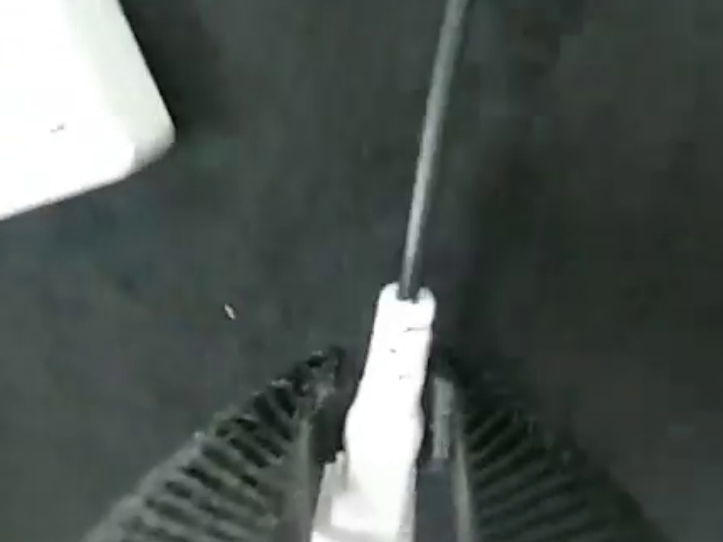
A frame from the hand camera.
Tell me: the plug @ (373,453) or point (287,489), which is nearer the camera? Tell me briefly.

Should be point (287,489).

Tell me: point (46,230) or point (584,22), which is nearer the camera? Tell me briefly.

Should be point (584,22).

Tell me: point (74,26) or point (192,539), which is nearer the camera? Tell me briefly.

Should be point (192,539).

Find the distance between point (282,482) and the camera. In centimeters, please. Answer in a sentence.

I'd say 9.8 cm.

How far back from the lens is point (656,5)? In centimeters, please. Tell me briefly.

11.1 cm or so.

